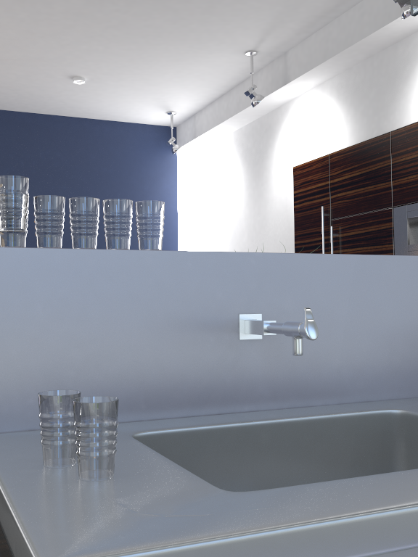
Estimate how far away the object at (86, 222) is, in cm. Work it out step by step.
Edge pixels: (84, 196), (84, 248)
Real span ≈ 11.9 cm
Span in pixels = 248 - 196 = 52 px
Focal length ≈ 640 px
Depth = focal length * real span / span in pixels = 640 * 11.9 / 52 = 146.5 cm
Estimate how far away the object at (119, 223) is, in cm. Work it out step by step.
Edge pixels: (117, 198), (117, 249)
Real span ≈ 11.9 cm
Span in pixels = 249 - 198 = 51 px
Depth = focal length * real span / span in pixels = 640 * 11.9 / 51 = 149.3 cm
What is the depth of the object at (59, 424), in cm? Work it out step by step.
Edge pixels: (59, 390), (59, 467)
Real span ≈ 12.9 cm
Span in pixels = 467 - 390 = 77 px
Depth = focal length * real span / span in pixels = 640 * 12.9 / 77 = 107.2 cm
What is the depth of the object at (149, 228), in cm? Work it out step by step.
Edge pixels: (149, 200), (149, 249)
Real span ≈ 11.9 cm
Span in pixels = 249 - 200 = 49 px
Depth = focal length * real span / span in pixels = 640 * 11.9 / 49 = 155.4 cm
